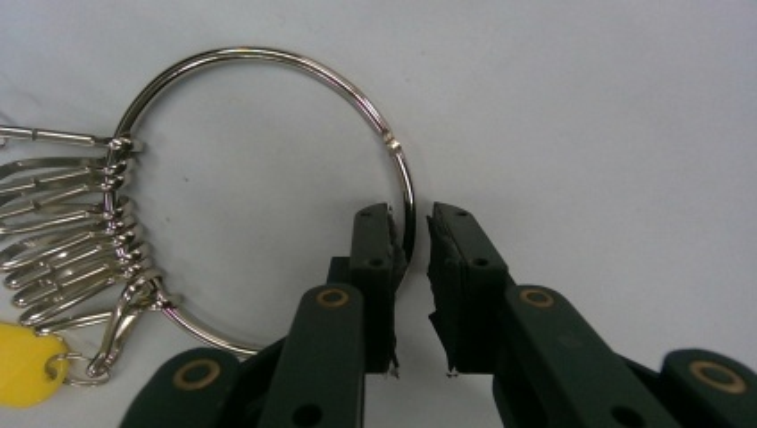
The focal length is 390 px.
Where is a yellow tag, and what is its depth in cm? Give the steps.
Pixel: (33, 373)
Edge pixels: (33, 332), (33, 403)
Apparent size = 403 - 332 = 71 px
Physical size ≈ 2.1 cm
Depth = focal length * physical size / apparent size = 390 * 2.1 / 71 = 11.5 cm
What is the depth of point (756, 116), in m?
0.11
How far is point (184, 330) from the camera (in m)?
0.12
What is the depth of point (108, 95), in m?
0.11
